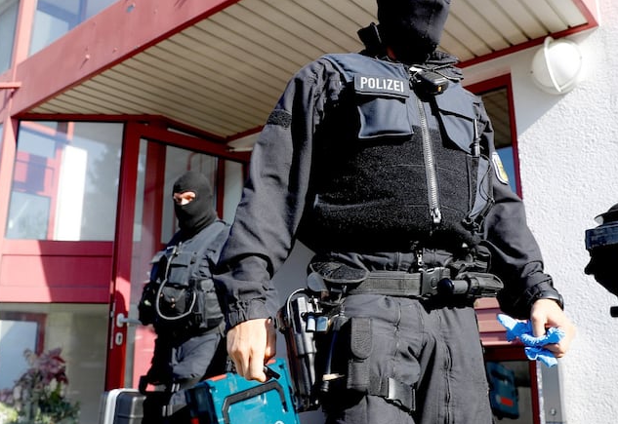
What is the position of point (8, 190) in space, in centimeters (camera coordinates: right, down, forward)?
(-261, -19, 504)

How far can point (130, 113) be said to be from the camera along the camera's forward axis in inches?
200

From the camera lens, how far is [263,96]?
15.3 ft

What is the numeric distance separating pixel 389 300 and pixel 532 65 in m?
2.81

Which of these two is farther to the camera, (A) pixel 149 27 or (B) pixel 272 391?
(A) pixel 149 27

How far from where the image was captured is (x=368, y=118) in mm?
1520

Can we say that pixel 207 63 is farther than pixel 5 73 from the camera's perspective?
No

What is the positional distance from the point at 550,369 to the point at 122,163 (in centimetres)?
361

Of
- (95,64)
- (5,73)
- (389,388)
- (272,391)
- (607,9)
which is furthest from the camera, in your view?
(5,73)

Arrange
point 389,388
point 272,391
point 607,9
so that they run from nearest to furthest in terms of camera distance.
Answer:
point 389,388 → point 272,391 → point 607,9

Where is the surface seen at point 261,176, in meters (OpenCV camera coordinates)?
(-0.12, -0.09, 1.48)

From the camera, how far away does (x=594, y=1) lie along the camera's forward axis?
11.7ft

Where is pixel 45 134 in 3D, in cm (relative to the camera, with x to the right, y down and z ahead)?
(-237, -70, 523)

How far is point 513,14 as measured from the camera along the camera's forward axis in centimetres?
349

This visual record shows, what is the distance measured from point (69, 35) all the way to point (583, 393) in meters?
4.30

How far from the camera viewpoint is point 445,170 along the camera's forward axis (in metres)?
1.58

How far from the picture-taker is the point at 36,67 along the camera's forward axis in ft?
16.0

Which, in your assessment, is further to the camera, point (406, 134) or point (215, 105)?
point (215, 105)

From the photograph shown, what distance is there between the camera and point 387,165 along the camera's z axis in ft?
4.98

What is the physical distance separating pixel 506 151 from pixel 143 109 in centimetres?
297

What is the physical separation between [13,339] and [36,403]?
0.58m

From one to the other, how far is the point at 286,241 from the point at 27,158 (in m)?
4.51

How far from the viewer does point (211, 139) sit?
18.2ft
